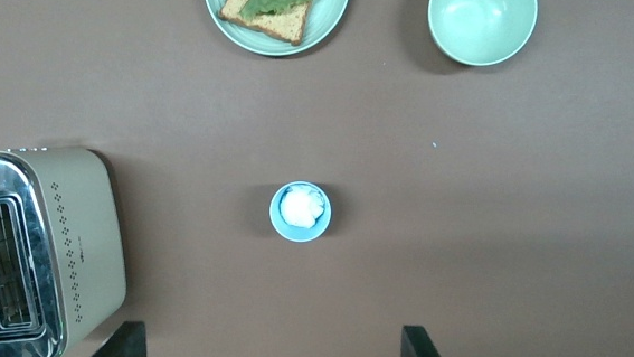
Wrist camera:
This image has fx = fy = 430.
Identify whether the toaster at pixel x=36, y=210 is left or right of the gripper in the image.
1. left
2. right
1
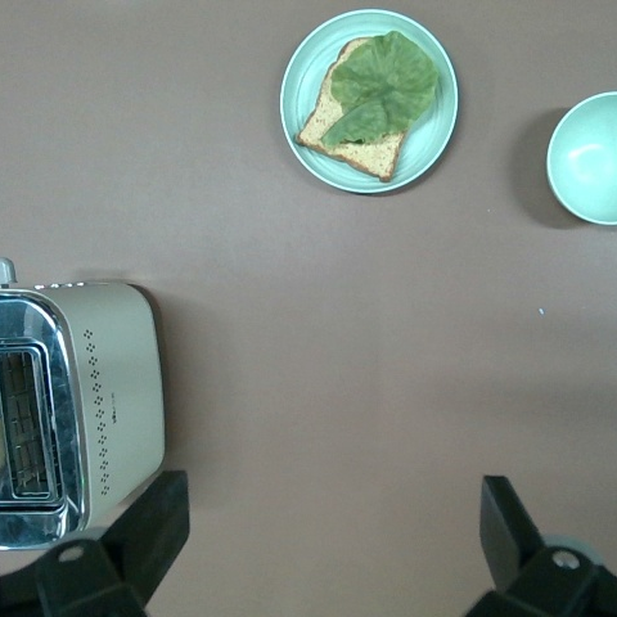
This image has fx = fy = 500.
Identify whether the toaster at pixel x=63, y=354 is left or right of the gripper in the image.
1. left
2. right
1
